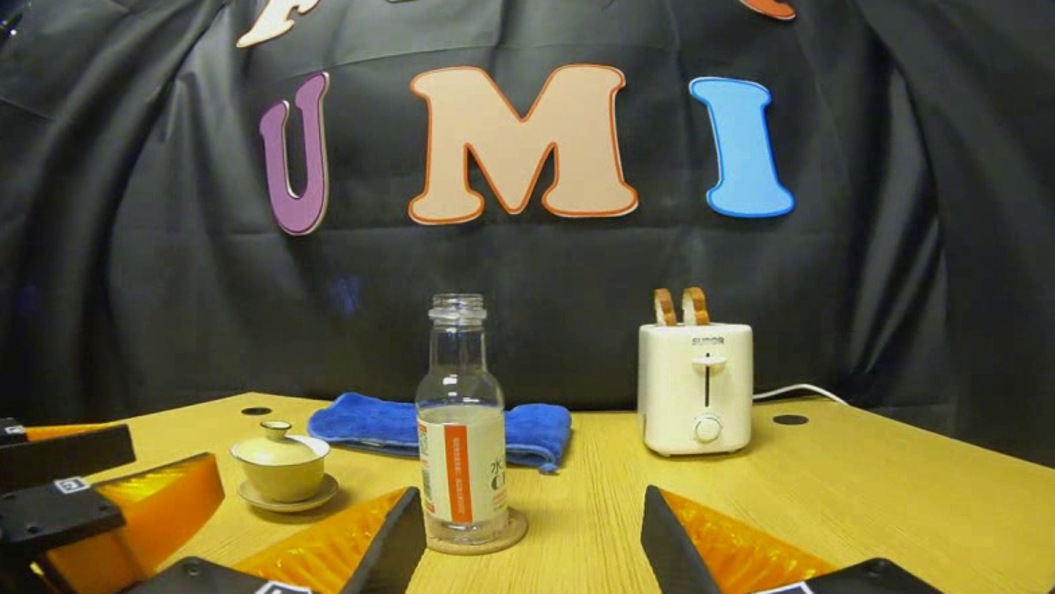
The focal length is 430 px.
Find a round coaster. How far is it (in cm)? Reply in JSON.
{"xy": [514, 534], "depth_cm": 30.3}
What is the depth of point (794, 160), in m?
0.678
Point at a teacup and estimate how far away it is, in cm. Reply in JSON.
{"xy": [281, 465], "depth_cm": 28.8}
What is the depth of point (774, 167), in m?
0.681
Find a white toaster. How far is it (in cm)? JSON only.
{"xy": [697, 387], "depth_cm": 47.8}
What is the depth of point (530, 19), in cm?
68.5
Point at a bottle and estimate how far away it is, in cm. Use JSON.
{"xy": [462, 427], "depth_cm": 27.9}
